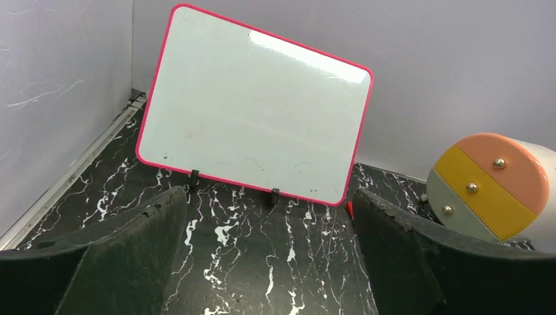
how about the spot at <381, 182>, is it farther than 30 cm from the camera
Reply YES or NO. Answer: YES
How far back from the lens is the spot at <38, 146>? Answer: about 42 cm
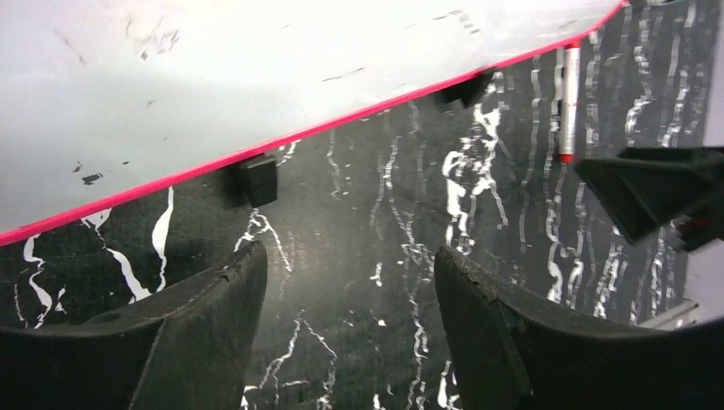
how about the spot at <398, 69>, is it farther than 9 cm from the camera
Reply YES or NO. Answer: YES
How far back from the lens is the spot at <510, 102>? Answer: about 30 cm
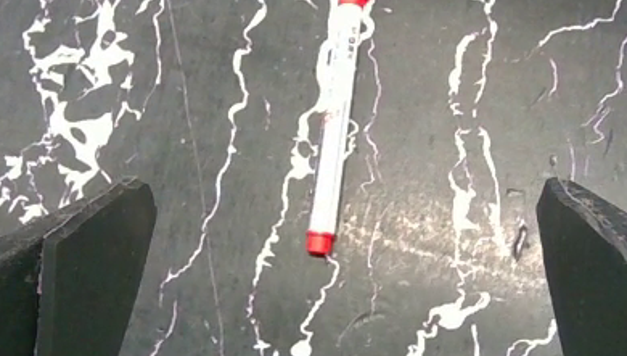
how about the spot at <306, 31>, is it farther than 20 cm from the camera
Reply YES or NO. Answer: YES
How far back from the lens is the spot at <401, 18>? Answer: about 28 cm
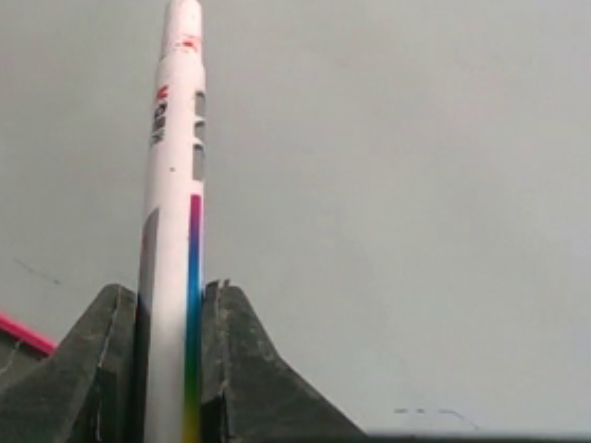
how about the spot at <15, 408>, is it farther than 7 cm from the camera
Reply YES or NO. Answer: YES
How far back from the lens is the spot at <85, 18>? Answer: about 27 cm
